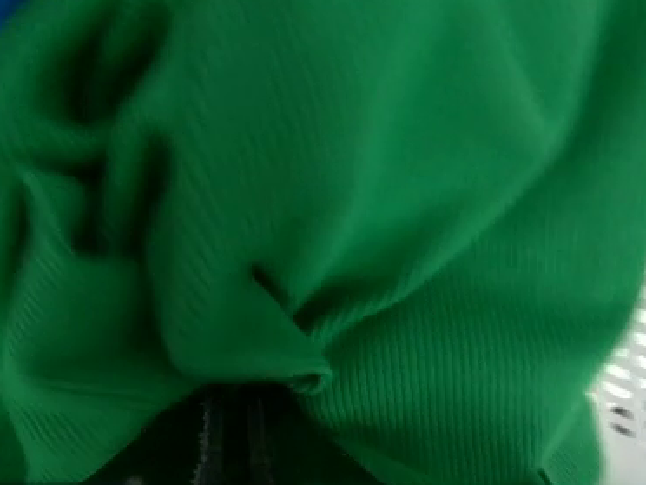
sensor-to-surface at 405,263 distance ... 4.8 inches.
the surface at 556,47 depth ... 5.0 inches.
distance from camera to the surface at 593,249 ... 5.5 inches.
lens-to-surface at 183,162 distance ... 4.2 inches.
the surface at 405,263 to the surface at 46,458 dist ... 2.8 inches.
